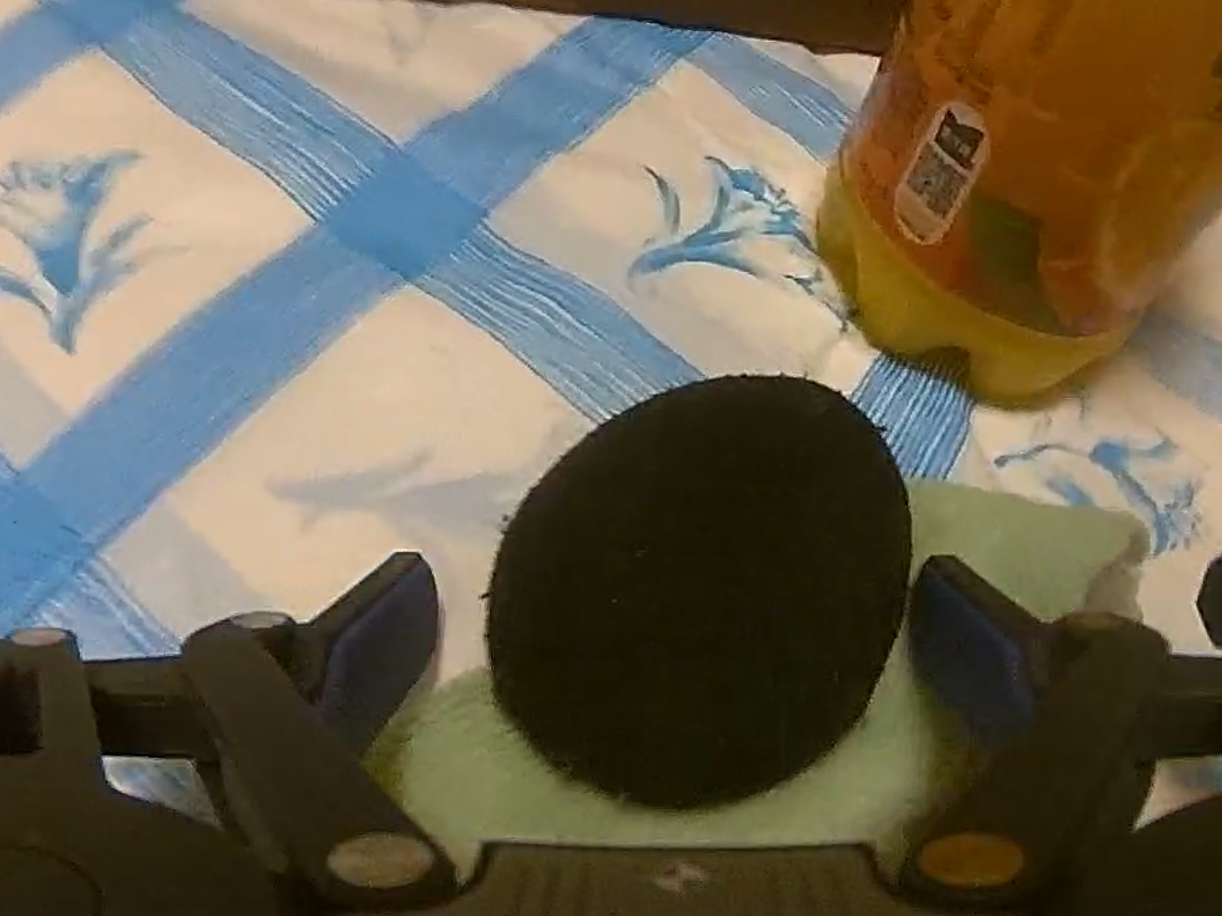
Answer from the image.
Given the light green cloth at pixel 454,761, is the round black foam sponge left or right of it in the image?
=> right
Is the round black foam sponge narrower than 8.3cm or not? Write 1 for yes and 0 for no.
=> 1
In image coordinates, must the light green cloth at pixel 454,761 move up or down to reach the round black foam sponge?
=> up
